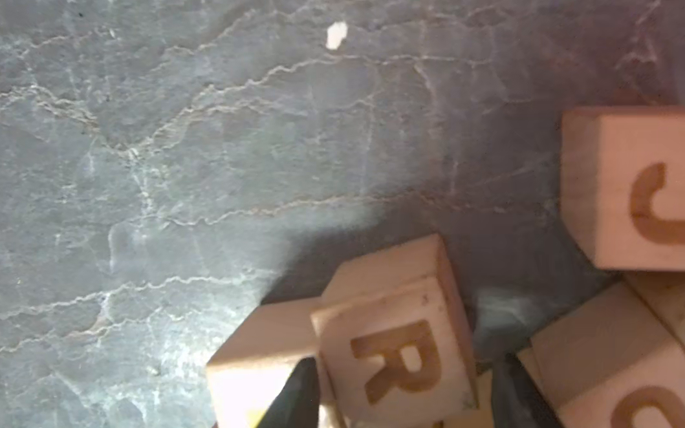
**Question:** Could you estimate how far the surface at (192, 19) is from the camera? Roughly is fine. Say it as you would aloud.
**Answer:** twelve centimetres

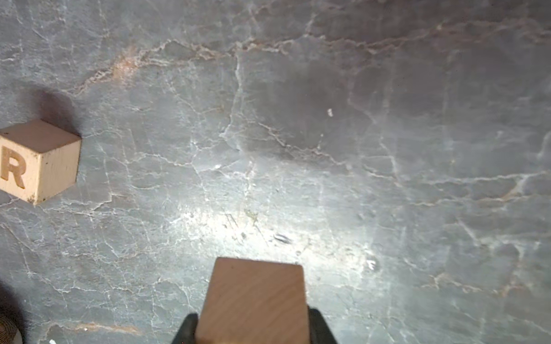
**Question:** Could you estimate how far the surface at (354, 126) is from the camera? Roughly is fine. Say it as you would aloud.
**Answer:** fifteen centimetres

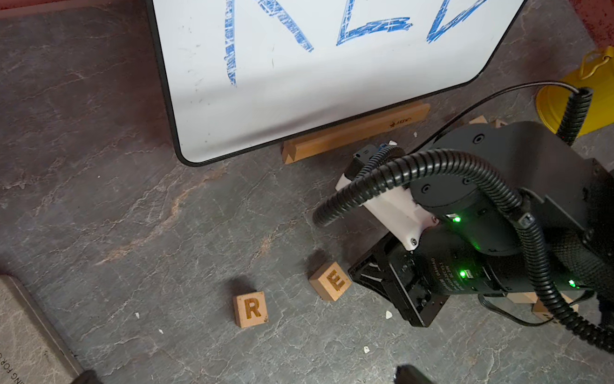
**Question:** Could you estimate how far the surface at (294, 65) is from the camera? Roughly is fine. Say it as you would aloud.
**Answer:** twenty-nine centimetres

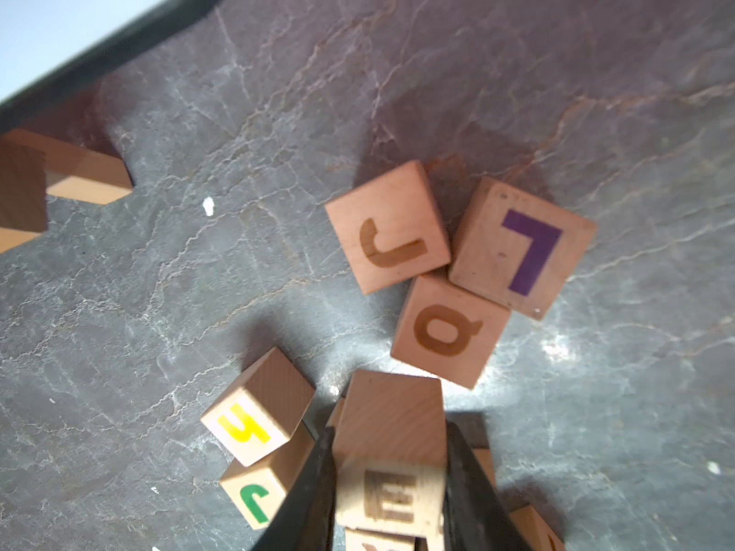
**Question:** Could you estimate how far the surface at (471, 107) is from the camera? Roughly is fine. Say it as you would aloud.
**Answer:** ten centimetres

